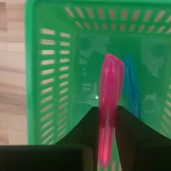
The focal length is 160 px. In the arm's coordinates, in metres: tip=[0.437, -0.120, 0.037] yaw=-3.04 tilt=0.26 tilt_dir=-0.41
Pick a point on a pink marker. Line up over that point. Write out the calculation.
Pink marker: pixel (110, 95)
Where the gripper would land: (106, 113)
Gap right in the image ≈ 0.003 m
Gap up in the image ≈ 0.015 m
Image right, in the arm's axes = (cos(yaw), sin(yaw)) = (cos(-3.04), sin(-3.04)) = (-0.995, -0.101)
Image up, in the arm's axes = (-sin(yaw), cos(yaw)) = (0.101, -0.995)
Move = gap right × image right + gap up × image up = 0.003 × (-0.995, -0.101) + 0.015 × (0.101, -0.995) = (-0.001, -0.015) m
Goal = tip + move = (0.437, -0.120) + (-0.001, -0.015) = (0.436, -0.135) m
Distance to move = √((-0.001)² + (-0.015)²) = 0.015 m
Lined up before the move (within 0.02 m)? 0.015 < 0.02, so yes
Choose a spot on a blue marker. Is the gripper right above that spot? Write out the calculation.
Blue marker: pixel (132, 81)
Where the gripper would land: (106, 113)
Gap right in the image ≈ 0.018 m
Gap up in the image ≈ 0.015 m
Image right, in the arm's axes = (cos(yaw), sin(yaw)) = (cos(-3.04), sin(-3.04)) = (-0.995, -0.101)
Image up, in the arm's axes = (-sin(yaw), cos(yaw)) = (0.101, -0.995)
Move = gap right × image right + gap up × image up = 0.018 × (-0.995, -0.101) + 0.015 × (0.101, -0.995) = (-0.016, -0.017) m
Goal = tip + move = (0.437, -0.120) + (-0.016, -0.017) = (0.421, -0.137) m
Distance to move = √((-0.016)² + (-0.017)²) = 0.023 m
Lined up (within 0.02 m)? 0.023 ≥ 0.02, so no
